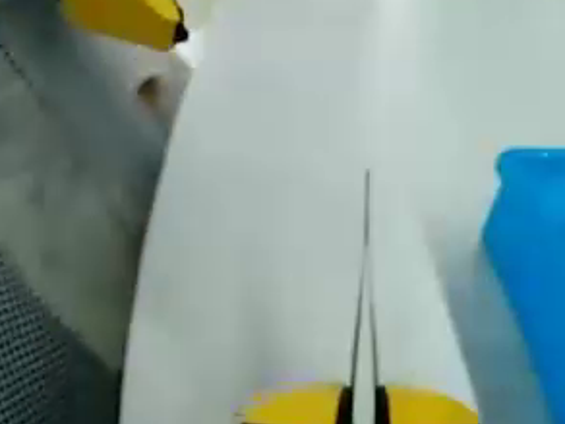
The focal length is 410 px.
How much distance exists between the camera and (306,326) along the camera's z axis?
0.17 metres

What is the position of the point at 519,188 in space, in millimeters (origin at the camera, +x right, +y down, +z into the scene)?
(98, -9, 151)

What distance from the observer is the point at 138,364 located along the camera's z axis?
16.1cm

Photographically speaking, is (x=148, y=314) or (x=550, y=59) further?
(x=550, y=59)

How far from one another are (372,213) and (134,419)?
0.15 metres

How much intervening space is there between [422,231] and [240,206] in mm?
98

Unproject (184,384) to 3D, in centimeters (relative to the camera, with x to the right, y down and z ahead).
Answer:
(-4.2, 7.0, 15.6)

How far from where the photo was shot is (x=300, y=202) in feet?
0.73

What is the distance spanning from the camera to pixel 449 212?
21.4 centimetres

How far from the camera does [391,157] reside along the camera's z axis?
9.72 inches

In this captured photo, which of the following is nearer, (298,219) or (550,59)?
(298,219)

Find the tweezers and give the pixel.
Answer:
(362, 310)

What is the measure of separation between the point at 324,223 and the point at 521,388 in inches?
4.98

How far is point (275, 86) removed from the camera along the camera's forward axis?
0.31 metres

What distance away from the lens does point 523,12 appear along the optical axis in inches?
18.73

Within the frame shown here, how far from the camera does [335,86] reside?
0.31 meters

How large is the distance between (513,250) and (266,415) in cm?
13.5

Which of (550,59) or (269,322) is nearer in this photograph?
(269,322)
